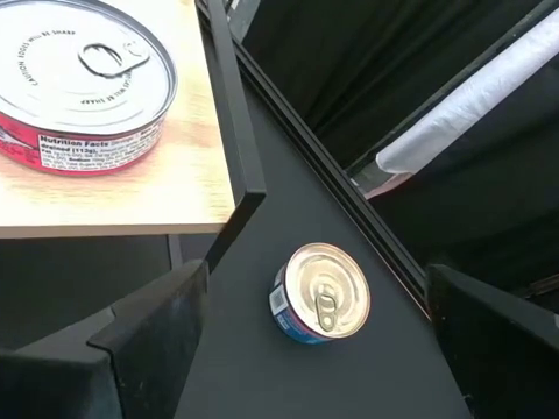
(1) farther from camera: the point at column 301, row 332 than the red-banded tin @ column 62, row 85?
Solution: Yes
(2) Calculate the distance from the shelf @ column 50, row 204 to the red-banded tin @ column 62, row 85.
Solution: Roughly 0.050 meters
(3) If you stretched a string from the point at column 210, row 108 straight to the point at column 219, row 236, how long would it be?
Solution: Roughly 0.080 meters
